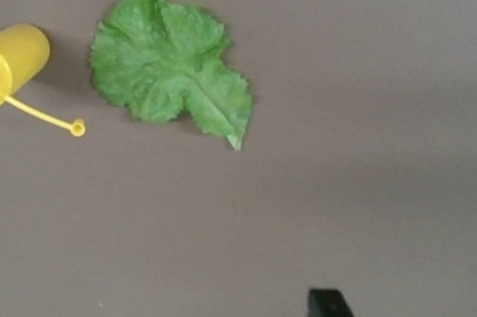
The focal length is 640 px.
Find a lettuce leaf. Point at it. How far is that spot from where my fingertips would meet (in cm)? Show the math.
Where the fingertips would meet: at (126, 303), depth: about 16.4 cm
Lettuce leaf: at (155, 59), depth: about 56.4 cm
Forward = object depth - fingertip depth = 56.4 - 16.4 = 40.0 cm
Right of the fingertips: about -0.1 cm
Down from the fingertips: about -7.0 cm
Straight-line distance = sqrt(forward^2 + right^2 + down^2) = sqrt(40.0^2 + (-0.1)^2 + (-7.0)^2) = 40.6 cm
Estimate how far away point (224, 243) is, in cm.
61.1
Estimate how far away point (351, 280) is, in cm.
61.5
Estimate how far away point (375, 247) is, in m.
0.61
